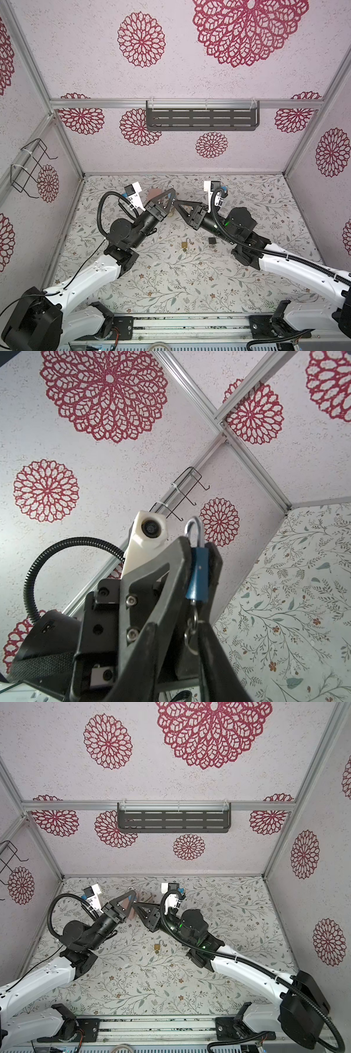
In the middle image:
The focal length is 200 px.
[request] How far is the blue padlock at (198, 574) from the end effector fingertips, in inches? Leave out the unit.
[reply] 1.1
